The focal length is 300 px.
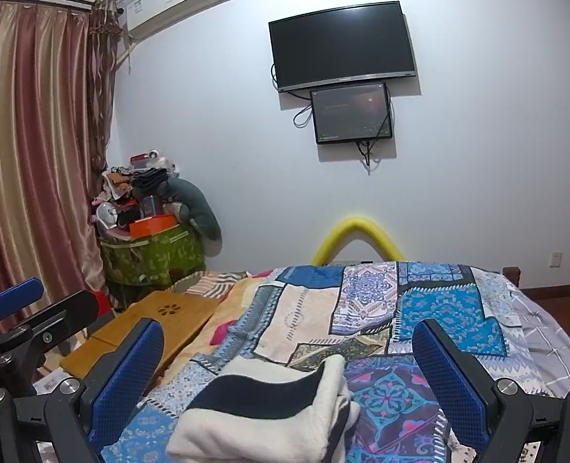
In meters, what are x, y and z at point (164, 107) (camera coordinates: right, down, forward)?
(-0.829, -0.861, 1.858)

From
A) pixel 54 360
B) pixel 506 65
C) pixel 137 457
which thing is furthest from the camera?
pixel 506 65

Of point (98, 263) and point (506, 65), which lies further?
point (98, 263)

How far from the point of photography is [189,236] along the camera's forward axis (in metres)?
1.855

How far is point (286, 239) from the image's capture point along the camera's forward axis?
5.950 feet

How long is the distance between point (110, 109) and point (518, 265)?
2.991 meters

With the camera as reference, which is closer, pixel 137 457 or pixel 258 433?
pixel 258 433

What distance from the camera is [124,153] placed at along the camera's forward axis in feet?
6.814

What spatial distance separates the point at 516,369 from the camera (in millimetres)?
413

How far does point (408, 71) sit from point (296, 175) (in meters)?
0.842

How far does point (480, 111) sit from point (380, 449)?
5.211 feet

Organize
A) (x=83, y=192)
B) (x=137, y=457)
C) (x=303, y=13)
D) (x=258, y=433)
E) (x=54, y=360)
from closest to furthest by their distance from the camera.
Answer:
1. (x=258, y=433)
2. (x=137, y=457)
3. (x=54, y=360)
4. (x=303, y=13)
5. (x=83, y=192)

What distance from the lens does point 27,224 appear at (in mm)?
1236

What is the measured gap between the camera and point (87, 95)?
1703 millimetres

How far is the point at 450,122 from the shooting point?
132.9cm

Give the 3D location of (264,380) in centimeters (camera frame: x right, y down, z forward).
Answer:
(-3.1, 21.9, 40.8)

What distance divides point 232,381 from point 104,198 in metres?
1.901

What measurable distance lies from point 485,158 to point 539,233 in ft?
1.865

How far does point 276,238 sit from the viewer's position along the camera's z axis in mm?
1834

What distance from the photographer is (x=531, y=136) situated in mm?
1174

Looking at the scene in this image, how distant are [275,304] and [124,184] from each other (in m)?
1.529

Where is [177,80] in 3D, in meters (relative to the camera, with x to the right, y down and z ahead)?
(-0.726, -1.025, 1.773)

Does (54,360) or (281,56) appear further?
(281,56)
